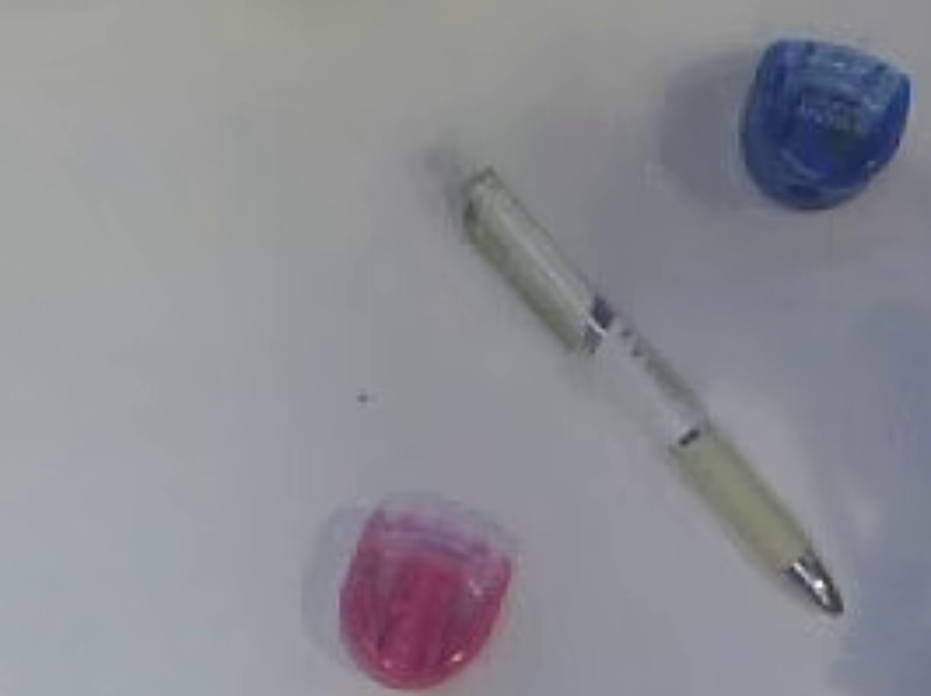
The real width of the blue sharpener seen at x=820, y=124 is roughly 1.5 in.
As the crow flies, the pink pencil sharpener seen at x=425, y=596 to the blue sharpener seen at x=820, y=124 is 6.1 in.
